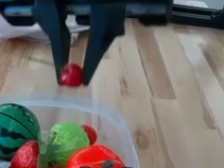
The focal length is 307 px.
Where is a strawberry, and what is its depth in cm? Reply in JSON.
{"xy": [26, 155], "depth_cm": 29.5}
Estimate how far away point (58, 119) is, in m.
0.41
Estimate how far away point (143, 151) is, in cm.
38.4
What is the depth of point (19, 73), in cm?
49.1
